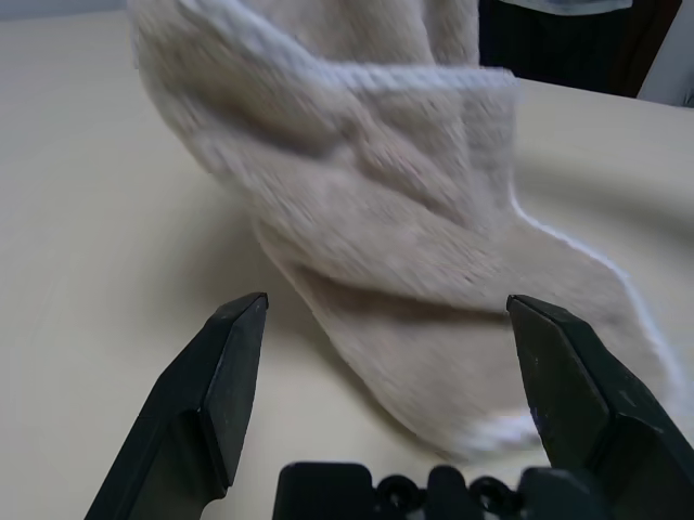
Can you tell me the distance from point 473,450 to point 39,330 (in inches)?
9.20

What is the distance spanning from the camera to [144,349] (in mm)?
226

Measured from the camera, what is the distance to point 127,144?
421mm

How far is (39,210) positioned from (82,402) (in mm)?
199

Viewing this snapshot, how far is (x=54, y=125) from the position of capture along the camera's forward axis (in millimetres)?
448

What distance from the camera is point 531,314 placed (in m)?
0.106

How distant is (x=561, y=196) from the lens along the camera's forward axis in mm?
394

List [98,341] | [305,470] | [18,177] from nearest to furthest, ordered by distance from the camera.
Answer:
[305,470] < [98,341] < [18,177]

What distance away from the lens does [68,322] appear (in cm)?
24.0

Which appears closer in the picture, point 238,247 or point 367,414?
point 367,414

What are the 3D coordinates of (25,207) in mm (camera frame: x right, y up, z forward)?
(-247, 45, 327)

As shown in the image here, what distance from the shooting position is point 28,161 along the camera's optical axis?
383mm

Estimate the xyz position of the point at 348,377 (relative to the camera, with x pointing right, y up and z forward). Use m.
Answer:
(0.001, -0.057, 0.217)

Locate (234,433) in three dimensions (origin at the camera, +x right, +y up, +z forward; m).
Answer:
(-0.023, -0.036, 0.090)

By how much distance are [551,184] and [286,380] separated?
13.05 inches

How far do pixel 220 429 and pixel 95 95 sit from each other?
57.9 cm

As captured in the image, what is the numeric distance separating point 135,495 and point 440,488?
44 mm

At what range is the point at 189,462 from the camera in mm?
76

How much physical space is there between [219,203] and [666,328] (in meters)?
0.327

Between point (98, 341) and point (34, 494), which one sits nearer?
point (34, 494)

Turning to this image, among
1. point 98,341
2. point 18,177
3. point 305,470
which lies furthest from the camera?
point 18,177

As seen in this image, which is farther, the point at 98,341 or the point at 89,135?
the point at 89,135

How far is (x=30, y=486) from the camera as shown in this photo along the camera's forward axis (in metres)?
0.168
